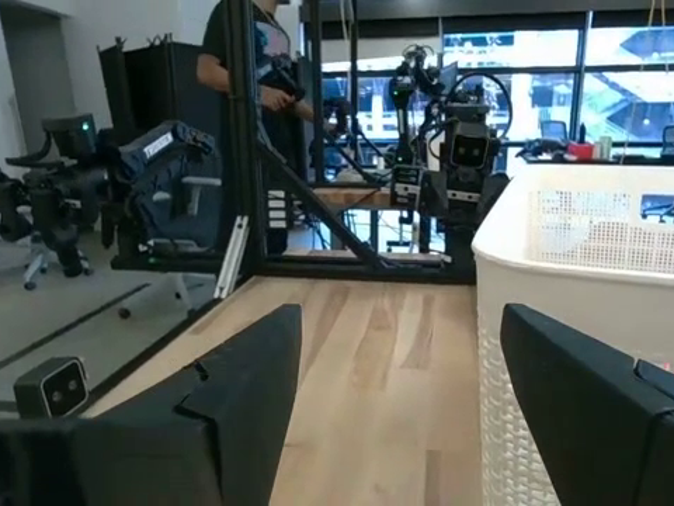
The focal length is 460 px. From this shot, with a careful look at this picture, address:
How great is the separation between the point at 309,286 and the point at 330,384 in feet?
0.925

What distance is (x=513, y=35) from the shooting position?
341.5cm

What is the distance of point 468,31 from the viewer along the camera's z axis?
3.467 metres

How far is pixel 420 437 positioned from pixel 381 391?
0.245ft

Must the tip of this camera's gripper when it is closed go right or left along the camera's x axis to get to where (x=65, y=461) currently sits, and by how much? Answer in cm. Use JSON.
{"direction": "left", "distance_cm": 3.9}

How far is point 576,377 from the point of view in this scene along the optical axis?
7.4 centimetres

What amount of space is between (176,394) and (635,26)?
4.253 meters

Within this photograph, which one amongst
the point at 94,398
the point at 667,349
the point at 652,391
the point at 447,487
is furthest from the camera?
the point at 94,398

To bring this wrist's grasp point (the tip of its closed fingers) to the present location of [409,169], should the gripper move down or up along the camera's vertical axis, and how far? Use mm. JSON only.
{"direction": "up", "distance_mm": 126}

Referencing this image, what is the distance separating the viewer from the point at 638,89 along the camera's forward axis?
10.847 ft

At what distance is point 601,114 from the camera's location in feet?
11.108

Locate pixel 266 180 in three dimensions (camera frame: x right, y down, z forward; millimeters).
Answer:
(-113, -118, 754)

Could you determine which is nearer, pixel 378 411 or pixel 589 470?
pixel 589 470

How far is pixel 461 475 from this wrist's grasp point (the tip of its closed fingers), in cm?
26.7

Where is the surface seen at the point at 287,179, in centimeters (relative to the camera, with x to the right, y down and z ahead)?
(-8.1, -12.2, 76.5)

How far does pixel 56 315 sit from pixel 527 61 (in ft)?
11.713

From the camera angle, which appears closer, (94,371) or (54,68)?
(94,371)

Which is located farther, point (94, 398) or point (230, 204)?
point (230, 204)

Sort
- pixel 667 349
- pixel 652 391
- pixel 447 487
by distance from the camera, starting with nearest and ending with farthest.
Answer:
pixel 652 391 → pixel 667 349 → pixel 447 487

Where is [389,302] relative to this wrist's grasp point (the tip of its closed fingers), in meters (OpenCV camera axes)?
(0.056, 0.051, 0.527)

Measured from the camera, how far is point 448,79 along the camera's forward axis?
24.28 inches

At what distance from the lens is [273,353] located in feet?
0.270

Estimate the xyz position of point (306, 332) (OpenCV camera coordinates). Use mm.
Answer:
(-36, 97, 562)

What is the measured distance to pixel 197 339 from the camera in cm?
55.9

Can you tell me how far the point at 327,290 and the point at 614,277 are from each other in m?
0.541

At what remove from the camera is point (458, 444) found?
13.95 inches

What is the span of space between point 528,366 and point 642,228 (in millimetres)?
394
